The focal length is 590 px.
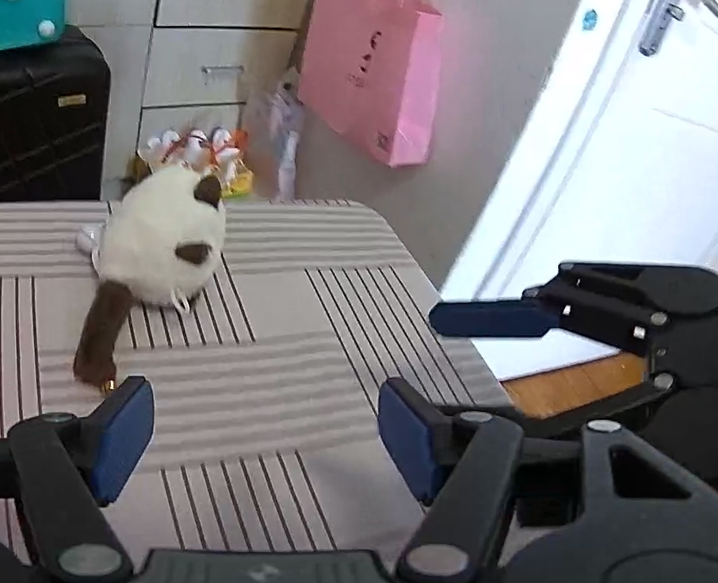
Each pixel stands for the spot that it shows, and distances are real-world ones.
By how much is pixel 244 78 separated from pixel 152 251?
1051 mm

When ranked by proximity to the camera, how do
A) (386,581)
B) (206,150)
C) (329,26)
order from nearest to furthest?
(386,581) → (329,26) → (206,150)

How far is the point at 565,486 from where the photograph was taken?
94 mm

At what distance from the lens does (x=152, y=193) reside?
12.08 inches

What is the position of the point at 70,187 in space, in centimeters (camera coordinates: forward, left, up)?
(91.9, 49.1, 17.7)

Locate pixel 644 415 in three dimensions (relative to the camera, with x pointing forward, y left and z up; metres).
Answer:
(0.182, -0.098, -0.043)

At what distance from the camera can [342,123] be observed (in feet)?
3.351

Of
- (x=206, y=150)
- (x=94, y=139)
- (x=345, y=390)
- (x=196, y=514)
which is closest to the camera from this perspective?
(x=196, y=514)

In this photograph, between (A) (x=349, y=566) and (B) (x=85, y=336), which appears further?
(B) (x=85, y=336)

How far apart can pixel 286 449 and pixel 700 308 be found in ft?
0.688

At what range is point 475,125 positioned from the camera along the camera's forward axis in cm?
87.6

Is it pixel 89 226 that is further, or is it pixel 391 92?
pixel 391 92

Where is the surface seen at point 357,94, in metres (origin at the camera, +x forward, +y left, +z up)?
(0.980, -0.004, 0.337)

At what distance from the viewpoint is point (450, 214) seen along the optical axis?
0.957m

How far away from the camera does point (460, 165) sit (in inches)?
36.19

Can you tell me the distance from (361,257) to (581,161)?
616 millimetres

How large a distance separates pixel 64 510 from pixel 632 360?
1.784 metres

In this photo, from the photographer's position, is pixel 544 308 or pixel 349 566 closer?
pixel 349 566

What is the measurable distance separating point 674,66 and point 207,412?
36.80 inches

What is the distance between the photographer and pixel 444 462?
0.358 feet

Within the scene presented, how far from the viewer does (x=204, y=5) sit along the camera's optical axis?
1.055m

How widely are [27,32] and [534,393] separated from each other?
1302 mm

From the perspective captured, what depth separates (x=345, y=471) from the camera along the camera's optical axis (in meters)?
0.301
